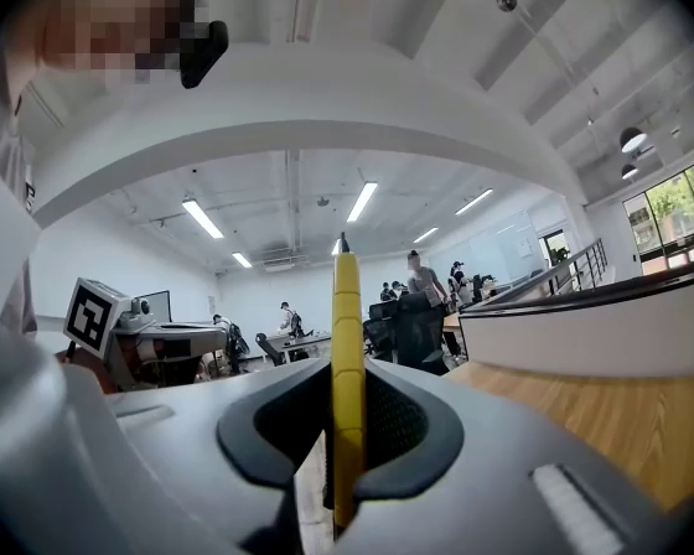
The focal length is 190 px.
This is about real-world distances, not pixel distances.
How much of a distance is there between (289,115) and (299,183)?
2.568 meters

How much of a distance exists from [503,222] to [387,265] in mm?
3792

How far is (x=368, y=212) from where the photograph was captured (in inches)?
204.41

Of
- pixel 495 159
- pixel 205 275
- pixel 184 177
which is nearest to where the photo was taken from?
pixel 495 159

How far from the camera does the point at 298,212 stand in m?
4.157

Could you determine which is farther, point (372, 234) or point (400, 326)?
point (372, 234)

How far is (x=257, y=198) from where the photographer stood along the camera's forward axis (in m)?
3.232

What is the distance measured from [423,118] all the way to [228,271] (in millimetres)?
6706

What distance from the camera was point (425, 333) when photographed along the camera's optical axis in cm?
154.1

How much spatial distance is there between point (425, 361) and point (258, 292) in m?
5.914

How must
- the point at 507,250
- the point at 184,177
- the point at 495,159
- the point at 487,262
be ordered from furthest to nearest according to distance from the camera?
the point at 487,262, the point at 507,250, the point at 184,177, the point at 495,159

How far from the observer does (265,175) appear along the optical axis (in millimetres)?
2718

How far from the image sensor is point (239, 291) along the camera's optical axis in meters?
5.806

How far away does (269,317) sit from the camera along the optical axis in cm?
585.7

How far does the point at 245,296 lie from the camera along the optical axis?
5826 mm

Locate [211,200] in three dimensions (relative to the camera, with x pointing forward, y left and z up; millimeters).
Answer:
(2798, 2443, 1379)

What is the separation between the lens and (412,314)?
5.530 feet

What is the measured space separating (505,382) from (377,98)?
5.793 ft

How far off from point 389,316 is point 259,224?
3.859 m

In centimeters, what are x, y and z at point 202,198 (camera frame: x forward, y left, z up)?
(267.3, 254.2, 136.9)

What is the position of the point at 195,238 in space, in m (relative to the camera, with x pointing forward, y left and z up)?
(3.797, 3.700, 0.931)

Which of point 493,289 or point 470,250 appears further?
point 470,250
